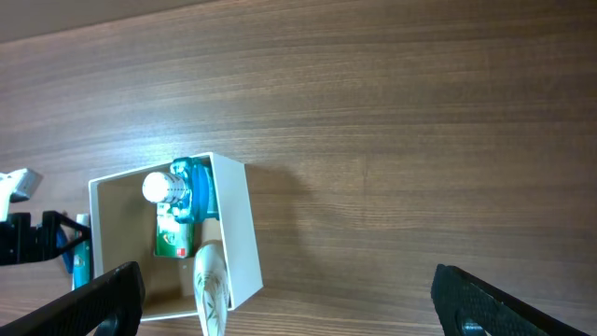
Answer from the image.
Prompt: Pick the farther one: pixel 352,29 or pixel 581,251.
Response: pixel 352,29

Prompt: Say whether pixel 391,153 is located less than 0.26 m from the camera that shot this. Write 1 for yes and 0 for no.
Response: 0

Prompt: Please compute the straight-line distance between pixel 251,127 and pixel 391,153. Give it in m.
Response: 0.213 m

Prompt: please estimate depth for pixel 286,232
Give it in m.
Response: 0.439 m

